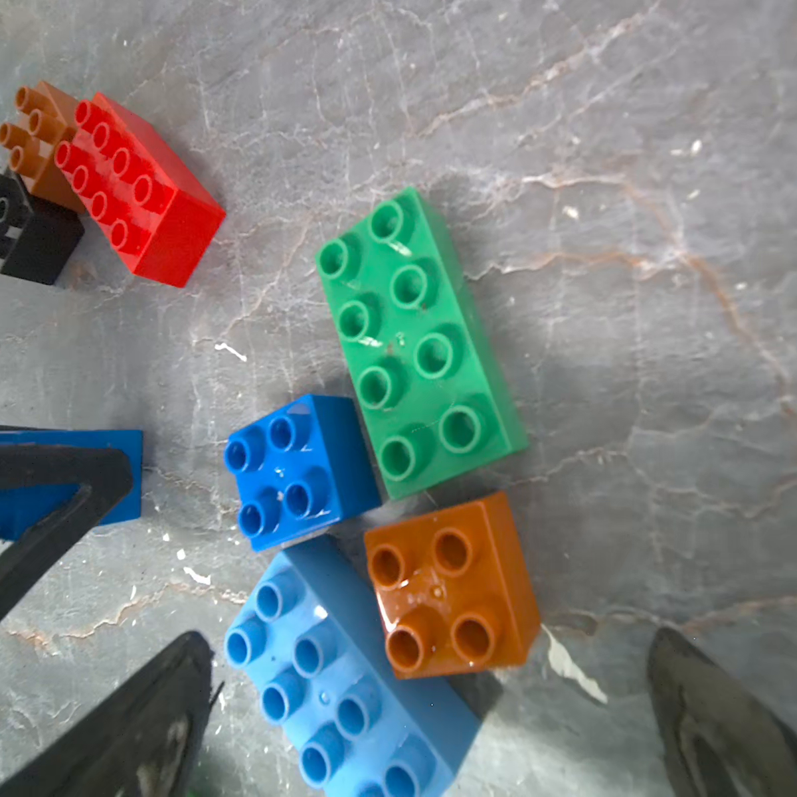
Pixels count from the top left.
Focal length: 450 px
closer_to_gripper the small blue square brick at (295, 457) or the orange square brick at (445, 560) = the orange square brick
